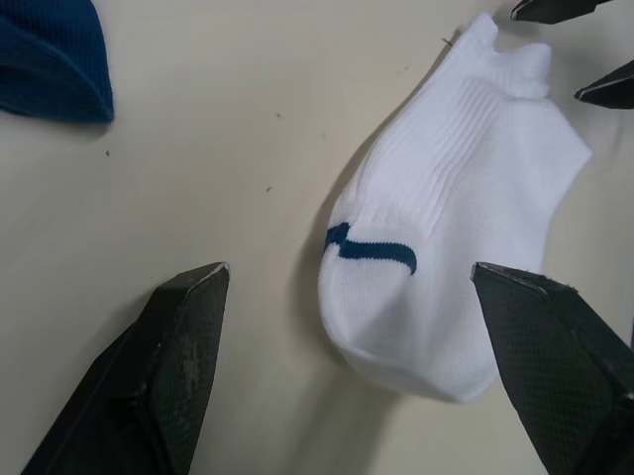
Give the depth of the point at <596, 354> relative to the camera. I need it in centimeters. about 6.0 cm
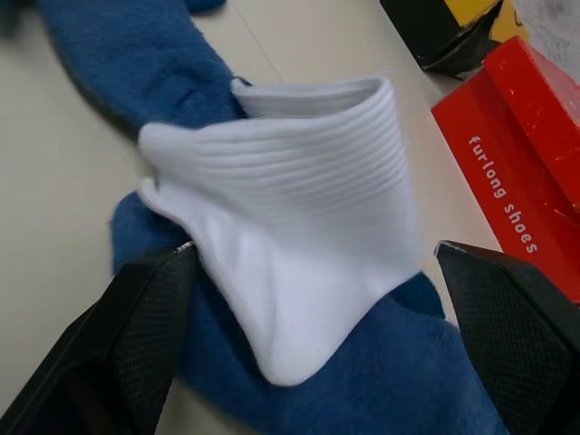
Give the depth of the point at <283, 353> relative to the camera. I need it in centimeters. about 9.4 cm
